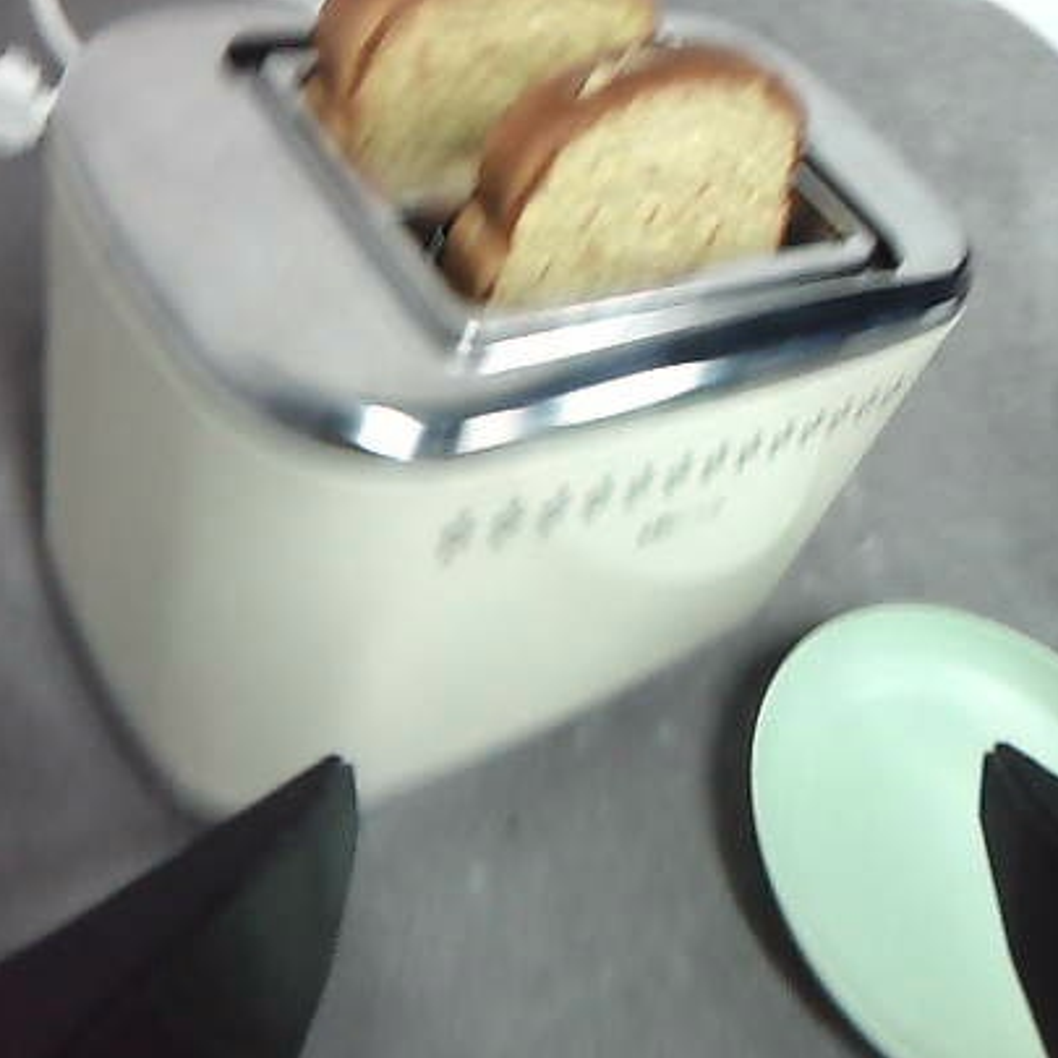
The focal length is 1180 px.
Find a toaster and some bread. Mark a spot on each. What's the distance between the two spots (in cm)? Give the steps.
Toaster: at (377, 521), depth ~ 25.8 cm
Bread: at (434, 32), depth ~ 30.1 cm
Difference across the image ~ 12.3 cm
Depth difference = 30.1 - 25.8 = 4.3 cm
Total distance = sqrt(difference across the image**2 + depth difference**2) = sqrt(12.3**2 + 4.3**2) = 13.0 cm
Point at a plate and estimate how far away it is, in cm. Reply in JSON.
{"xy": [881, 717], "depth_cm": 48.8}
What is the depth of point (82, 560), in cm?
34.8
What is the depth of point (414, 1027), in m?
0.345
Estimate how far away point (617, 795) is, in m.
0.420
